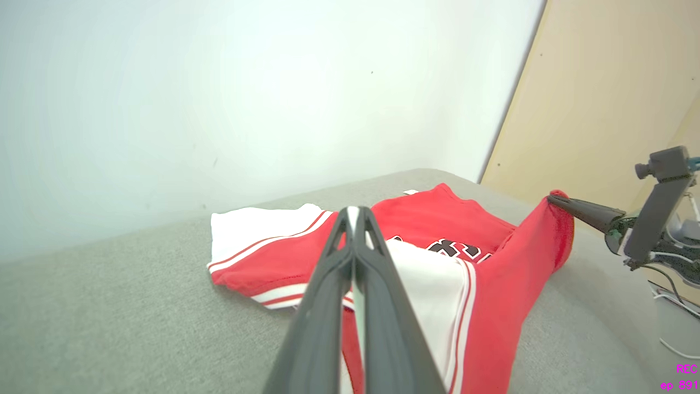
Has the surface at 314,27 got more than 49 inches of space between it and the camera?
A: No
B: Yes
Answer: A: No
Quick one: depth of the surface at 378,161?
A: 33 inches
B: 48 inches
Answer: A: 33 inches
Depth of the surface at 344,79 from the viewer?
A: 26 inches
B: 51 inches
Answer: A: 26 inches
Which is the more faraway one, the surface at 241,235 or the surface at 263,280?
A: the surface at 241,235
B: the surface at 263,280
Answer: A: the surface at 241,235
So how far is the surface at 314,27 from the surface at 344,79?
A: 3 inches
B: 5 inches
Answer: B: 5 inches
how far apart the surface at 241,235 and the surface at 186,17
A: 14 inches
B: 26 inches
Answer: A: 14 inches
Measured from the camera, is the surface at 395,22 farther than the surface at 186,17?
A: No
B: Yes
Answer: B: Yes
